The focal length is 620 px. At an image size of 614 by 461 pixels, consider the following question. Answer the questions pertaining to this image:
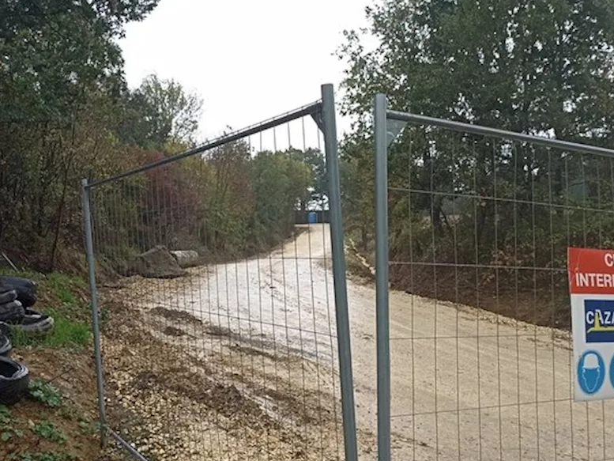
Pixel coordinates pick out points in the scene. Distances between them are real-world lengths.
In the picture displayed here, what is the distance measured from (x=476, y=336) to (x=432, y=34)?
599 inches

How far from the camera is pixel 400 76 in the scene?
1718 cm

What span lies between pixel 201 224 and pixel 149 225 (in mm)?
657

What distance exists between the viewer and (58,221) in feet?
40.9

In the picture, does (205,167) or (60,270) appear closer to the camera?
(205,167)

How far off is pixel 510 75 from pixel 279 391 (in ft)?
37.8

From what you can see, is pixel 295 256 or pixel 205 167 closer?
pixel 295 256

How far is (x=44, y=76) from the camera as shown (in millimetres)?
9631

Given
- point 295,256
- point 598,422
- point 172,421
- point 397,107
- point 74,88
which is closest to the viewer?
point 295,256

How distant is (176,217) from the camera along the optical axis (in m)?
3.47

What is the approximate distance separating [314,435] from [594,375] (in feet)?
7.70

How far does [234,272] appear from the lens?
3.03 m

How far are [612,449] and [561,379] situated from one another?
2768mm

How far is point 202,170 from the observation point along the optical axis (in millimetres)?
3235

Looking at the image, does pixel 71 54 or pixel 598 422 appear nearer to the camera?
pixel 598 422

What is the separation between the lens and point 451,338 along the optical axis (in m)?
2.74

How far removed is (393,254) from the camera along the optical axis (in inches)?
90.6

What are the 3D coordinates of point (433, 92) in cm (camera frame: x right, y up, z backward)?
(291, 322, -1486)

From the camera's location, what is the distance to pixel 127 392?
522cm

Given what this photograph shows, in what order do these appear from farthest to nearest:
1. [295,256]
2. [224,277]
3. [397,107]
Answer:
[397,107] → [224,277] → [295,256]

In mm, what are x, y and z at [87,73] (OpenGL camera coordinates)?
(-3944, 2812, -10818)

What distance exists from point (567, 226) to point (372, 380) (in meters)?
3.78

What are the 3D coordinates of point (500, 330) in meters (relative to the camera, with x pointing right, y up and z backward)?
(0.81, -0.42, -2.76)
